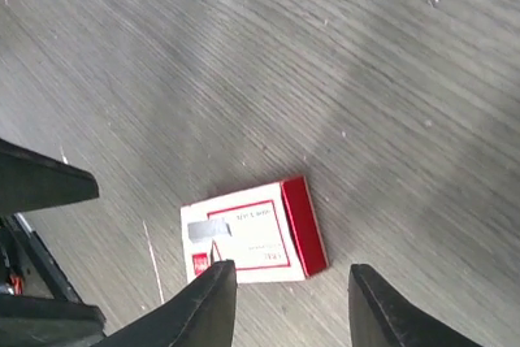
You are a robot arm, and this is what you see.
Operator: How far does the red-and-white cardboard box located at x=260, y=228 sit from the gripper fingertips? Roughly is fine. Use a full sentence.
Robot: The gap from the gripper tips to the red-and-white cardboard box is around 5 centimeters.
